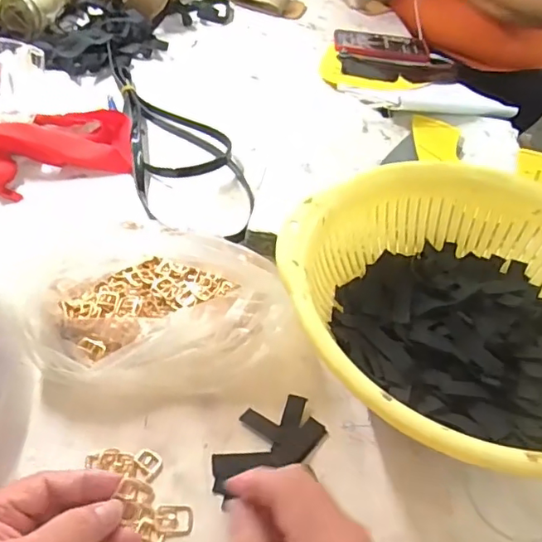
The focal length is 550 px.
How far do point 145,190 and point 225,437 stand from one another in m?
0.302

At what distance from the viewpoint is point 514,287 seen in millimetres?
482

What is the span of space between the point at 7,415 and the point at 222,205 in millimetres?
292

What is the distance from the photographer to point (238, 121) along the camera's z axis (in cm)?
71.6

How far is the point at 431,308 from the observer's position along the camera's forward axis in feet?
1.508

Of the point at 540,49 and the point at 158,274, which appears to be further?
the point at 540,49

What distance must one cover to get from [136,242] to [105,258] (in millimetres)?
35

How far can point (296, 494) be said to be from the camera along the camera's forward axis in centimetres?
29.3

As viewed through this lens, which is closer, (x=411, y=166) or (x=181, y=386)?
(x=181, y=386)

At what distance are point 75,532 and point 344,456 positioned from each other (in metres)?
0.200

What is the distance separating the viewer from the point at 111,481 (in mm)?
319

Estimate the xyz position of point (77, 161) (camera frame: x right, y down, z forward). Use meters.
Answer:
(-0.218, -0.124, 0.620)

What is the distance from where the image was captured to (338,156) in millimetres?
634

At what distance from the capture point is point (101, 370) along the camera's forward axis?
41.1 centimetres

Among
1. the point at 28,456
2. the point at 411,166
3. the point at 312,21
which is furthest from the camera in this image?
the point at 312,21

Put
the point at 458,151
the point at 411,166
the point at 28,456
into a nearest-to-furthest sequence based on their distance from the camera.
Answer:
the point at 28,456 → the point at 411,166 → the point at 458,151

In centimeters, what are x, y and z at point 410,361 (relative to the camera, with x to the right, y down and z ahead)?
(10.9, 7.1, 43.1)

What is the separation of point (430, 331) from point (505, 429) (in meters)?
0.092

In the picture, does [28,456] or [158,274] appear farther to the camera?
[158,274]

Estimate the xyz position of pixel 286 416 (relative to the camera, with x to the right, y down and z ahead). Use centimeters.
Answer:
(1.2, 11.3, 42.6)

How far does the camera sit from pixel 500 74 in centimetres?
104.6

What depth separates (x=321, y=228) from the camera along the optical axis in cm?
43.9

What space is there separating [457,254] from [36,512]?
15.75 inches
